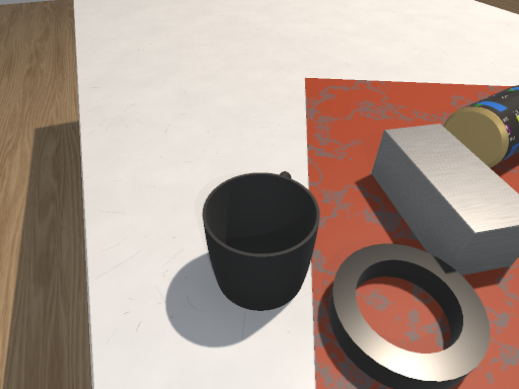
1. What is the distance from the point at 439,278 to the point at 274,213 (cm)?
14.3
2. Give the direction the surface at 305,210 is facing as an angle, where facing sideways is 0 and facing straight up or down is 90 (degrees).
1
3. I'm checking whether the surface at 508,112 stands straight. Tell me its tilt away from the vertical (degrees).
69
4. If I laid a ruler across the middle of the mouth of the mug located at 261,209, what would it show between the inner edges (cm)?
8.1
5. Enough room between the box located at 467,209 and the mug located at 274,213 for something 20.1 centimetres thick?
no
